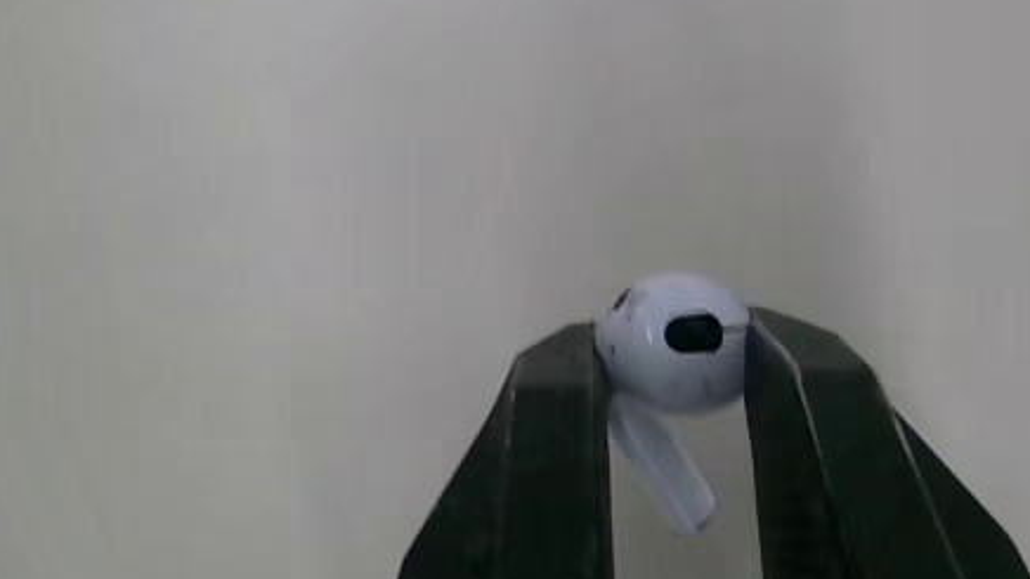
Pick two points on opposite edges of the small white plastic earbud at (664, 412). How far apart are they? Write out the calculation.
Real size ≈ 2.5 cm
Endpoints: (658, 505), (675, 274)
Size in pixels = sqrt((675 - 658)^2 + (505 - 274)^2) = 232 px
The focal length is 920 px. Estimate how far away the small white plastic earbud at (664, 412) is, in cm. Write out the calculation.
Distance from the camera = focal length * real size / size in pixels = 920 * 2.5 / 232 = 9.9 cm
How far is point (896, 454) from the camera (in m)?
0.069
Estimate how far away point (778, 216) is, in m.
0.143
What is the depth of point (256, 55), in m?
0.134
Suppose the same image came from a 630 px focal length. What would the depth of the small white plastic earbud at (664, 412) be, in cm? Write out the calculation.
Distance from the camera = focal length * real size / size in pixels = 630 * 2.5 / 232 = 6.8 cm
